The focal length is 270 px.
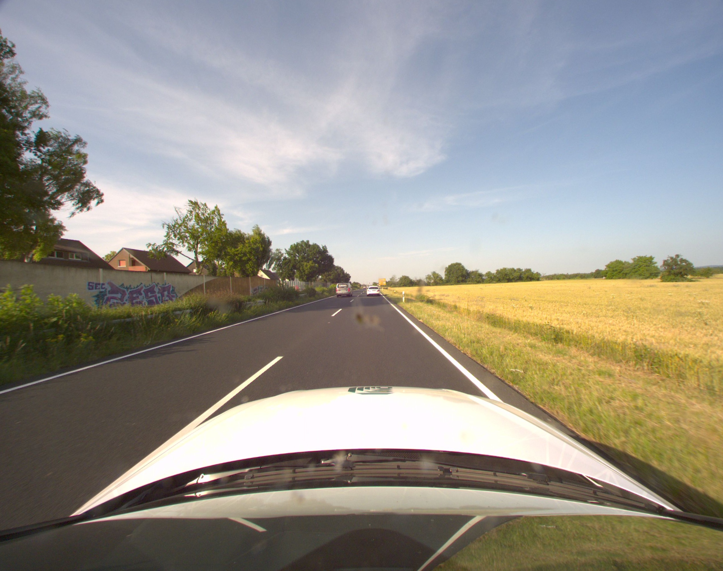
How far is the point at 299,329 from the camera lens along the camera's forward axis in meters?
9.84

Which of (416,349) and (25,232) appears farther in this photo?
(25,232)

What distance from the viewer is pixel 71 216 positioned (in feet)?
61.9

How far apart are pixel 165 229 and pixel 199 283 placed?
14.8 metres

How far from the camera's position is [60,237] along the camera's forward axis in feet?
69.2

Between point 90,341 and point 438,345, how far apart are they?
319 inches

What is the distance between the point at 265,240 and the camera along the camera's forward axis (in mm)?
55706

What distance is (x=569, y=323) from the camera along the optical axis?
435 inches

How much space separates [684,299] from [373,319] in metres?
23.6

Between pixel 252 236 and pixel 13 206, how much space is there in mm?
41225

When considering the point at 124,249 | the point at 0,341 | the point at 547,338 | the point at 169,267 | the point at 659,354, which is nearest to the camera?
the point at 0,341

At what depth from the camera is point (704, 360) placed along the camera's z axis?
17.7 feet

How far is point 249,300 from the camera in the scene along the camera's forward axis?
15667 mm

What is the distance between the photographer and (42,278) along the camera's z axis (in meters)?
16.0

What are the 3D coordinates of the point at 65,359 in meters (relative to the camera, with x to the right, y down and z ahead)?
(-6.26, 1.56, 5.62)

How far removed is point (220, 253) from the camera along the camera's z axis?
40.1 meters

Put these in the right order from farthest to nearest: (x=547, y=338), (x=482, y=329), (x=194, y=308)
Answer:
(x=194, y=308) > (x=547, y=338) > (x=482, y=329)

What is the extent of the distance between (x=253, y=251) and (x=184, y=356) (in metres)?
46.6

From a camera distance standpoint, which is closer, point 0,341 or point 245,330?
point 0,341

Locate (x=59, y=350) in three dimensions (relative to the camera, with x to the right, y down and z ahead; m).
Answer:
(-6.47, 1.38, 5.70)

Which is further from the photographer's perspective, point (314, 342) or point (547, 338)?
point (547, 338)

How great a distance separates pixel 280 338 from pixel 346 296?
1078 inches

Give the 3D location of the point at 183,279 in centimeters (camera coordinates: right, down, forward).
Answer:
(-1904, -44, 2816)
